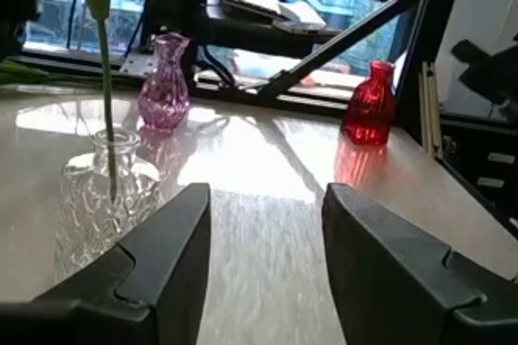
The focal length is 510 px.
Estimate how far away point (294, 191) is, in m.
0.543
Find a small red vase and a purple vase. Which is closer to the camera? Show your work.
Small red vase: at (368, 119), depth ≈ 70.9 cm
Purple vase: at (164, 103), depth ≈ 60.9 cm
Compare the depths: 60.9 < 70.9
Answer: purple vase
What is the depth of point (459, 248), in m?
0.484
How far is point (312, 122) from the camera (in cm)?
76.9
